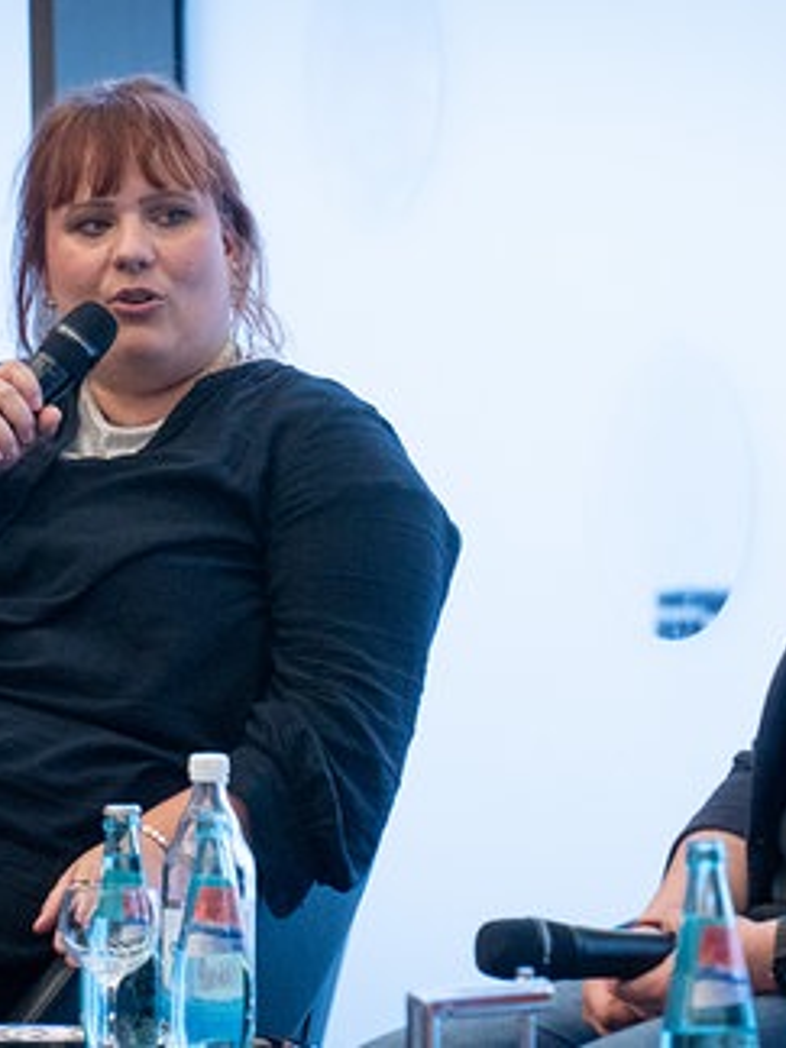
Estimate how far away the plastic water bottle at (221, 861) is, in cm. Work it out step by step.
Edge pixels: (208, 751), (208, 1047)
True span: about 23.6 cm
Span in pixels = 1047 - 751 = 296 px
Focal length: about 5470 px
Distance from the camera = focal length * true span / span in pixels = 5470 * 23.6 / 296 = 436.1 cm
